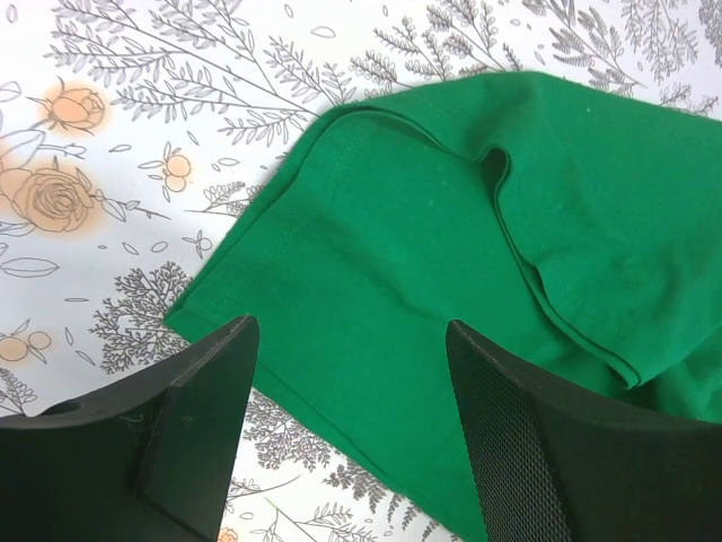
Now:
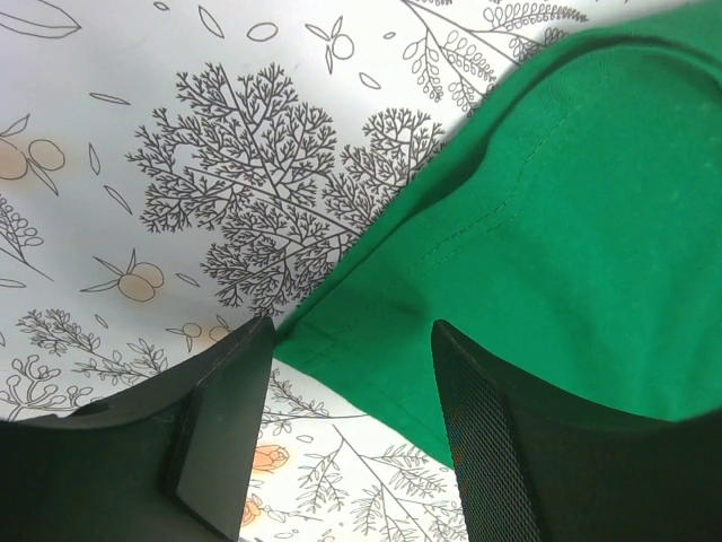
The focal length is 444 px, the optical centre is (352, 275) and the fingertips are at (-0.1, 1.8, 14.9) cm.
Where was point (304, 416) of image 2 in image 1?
[241, 494]
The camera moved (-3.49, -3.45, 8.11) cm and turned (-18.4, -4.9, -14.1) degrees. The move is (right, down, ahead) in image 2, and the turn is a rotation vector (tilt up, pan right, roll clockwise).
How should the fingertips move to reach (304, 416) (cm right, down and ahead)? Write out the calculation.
In image 1: (241, 494)
Lens distortion: small
Corrected for the turn = (241, 494) rotated by (18.4, 4.9, 14.1) degrees = (260, 310)
Disparity in y = 310 − 416 = -106 px
Pixels from centre = 310 − 275 = 35 px
Depth = (focal length × move down − pixels from centre × move ahead) / disparity = (444 × (-3.45) − 35 × 8.11) / (-106) = (-1531.8 − 283.85) / (-106) = -1815.65 / (-106) = 17.1 cm
Right of the camera = (x − centre x) × depth / focal length = (304 − 352) × 17.1 / 444 = -1.8 cm
Down from the camera = (y − centre y) × depth / focal length = (416 − 275) × 17.1 / 444 = 5.4 cm
Offset = (right, down, depth) − fingertips = (-1.8, 5.4, 17.1) − (-0.1, 1.8, 14.9) = (-1.7, 3.6, 2.2) cm
Between the fingers? no
